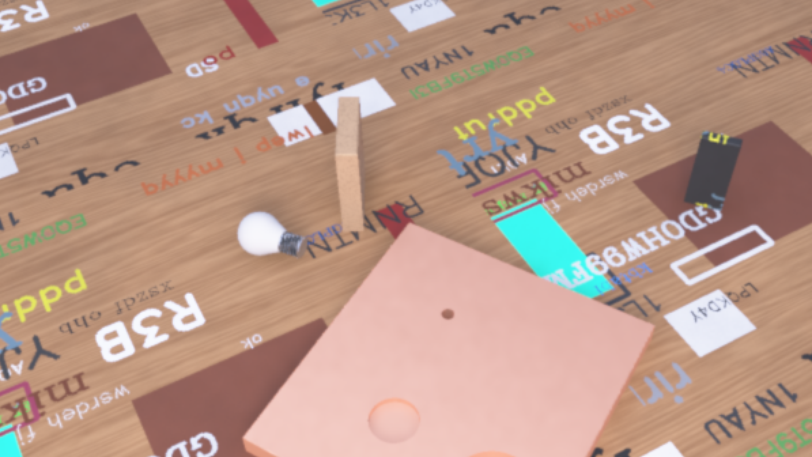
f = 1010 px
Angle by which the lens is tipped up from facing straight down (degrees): 42
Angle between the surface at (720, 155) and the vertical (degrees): 0
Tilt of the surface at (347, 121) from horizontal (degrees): 0
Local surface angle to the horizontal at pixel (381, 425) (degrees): 0
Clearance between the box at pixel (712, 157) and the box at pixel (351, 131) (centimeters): 18
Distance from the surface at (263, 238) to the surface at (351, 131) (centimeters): 7
